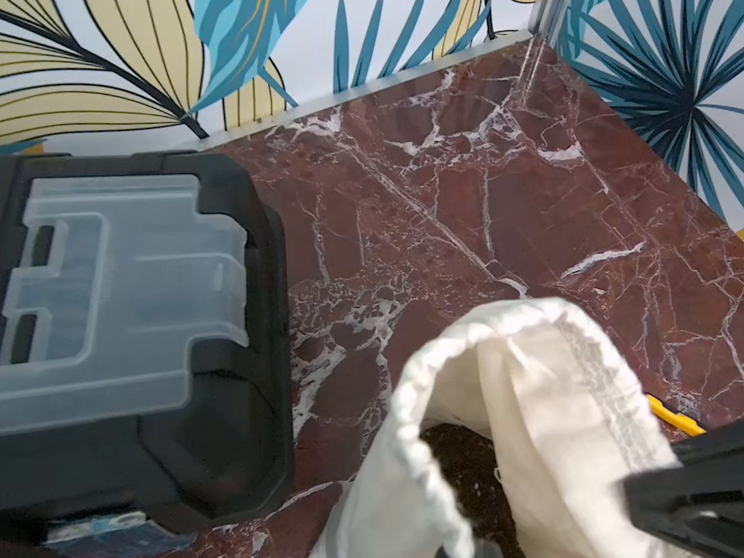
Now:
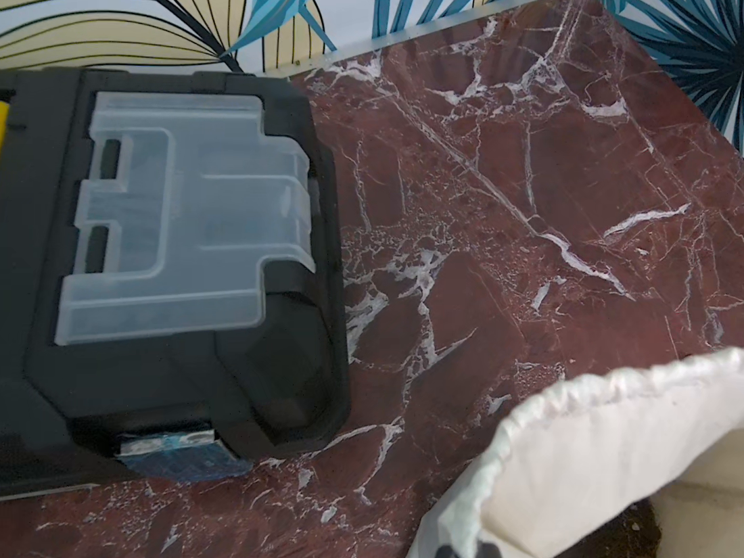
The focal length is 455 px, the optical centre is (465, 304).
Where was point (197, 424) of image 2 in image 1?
[127, 506]
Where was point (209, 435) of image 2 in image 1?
[139, 516]
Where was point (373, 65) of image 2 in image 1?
[333, 121]
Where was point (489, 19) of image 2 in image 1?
[447, 71]
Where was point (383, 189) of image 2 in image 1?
[341, 242]
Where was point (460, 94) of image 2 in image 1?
[419, 145]
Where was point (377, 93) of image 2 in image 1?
[337, 147]
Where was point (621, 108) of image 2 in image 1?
[576, 152]
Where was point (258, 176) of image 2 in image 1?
[190, 254]
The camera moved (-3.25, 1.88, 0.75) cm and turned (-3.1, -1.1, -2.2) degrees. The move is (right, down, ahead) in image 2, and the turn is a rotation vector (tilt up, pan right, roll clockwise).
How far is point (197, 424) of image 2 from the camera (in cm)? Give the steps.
Same point in image 1: (127, 506)
Lens distortion: small, but non-square pixels can throw off triangulation
Depth: about 21.9 cm
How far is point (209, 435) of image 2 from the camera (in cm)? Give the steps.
Same point in image 1: (139, 516)
Lens distortion: small, but non-square pixels can throw off triangulation
Depth: about 22.2 cm
